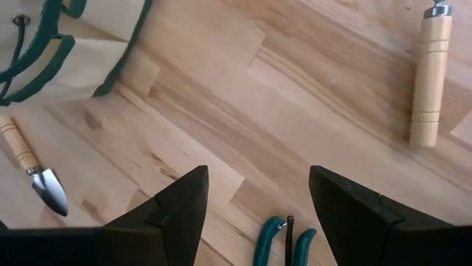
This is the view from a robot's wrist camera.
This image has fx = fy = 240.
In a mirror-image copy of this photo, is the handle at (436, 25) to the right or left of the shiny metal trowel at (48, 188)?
left
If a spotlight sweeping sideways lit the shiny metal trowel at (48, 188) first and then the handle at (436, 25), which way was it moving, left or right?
right
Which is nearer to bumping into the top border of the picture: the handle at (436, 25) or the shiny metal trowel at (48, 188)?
the handle
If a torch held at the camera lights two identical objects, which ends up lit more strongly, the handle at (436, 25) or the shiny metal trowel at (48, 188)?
the handle
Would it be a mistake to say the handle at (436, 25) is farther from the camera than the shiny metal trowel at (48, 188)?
yes
